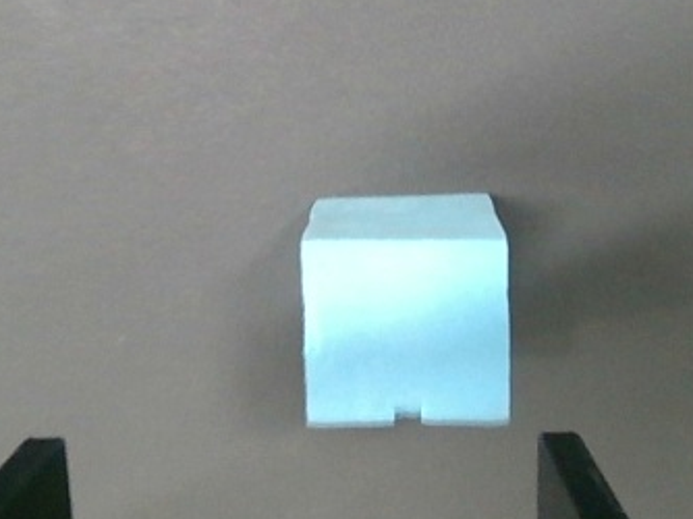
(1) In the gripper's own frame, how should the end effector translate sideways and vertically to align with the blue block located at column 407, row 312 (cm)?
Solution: To center the blue block located at column 407, row 312 on the tool axis, the gripper moves 2.4 centimeters to the right and 2.0 centimeters up.
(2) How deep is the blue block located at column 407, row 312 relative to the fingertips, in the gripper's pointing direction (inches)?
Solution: Only counting the approach direction, the blue block located at column 407, row 312 is forward of the fingertip plane by 2.5 inches.
